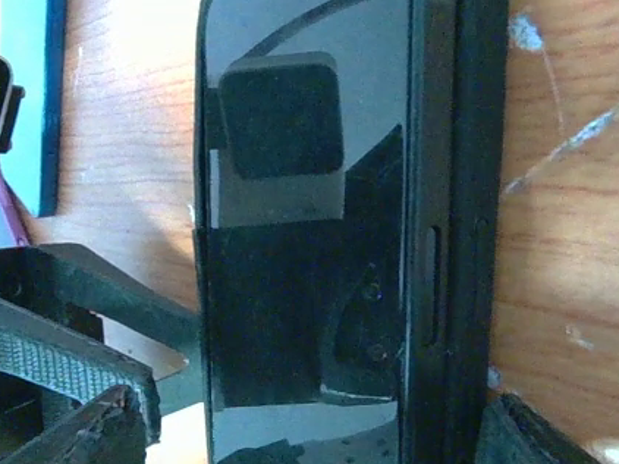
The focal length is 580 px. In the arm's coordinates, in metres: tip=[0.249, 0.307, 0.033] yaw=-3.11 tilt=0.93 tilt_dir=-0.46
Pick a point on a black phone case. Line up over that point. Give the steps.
Black phone case: at (445, 375)
Where the gripper would land: (339, 404)
Gap right in the picture ≈ 0.017 m
Gap up in the picture ≈ 0.008 m
Picture right, in the arm's axes = (cos(yaw), sin(yaw)) = (cos(-3.11), sin(-3.11)) = (-1.000, -0.032)
Picture up, in the arm's axes = (-sin(yaw), cos(yaw)) = (0.032, -1.000)
Move = gap right × picture right + gap up × picture up = 0.017 × (-1.000, -0.032) + 0.008 × (0.032, -1.000) = (-0.017, -0.009) m
Target = tip + move = (0.249, 0.307) + (-0.017, -0.009) = (0.232, 0.298) m
Distance to move = √((-0.017)² + (-0.009)²) = 0.019 m
Already lined up (within 0.02 m)? 0.019 < 0.02, so yes
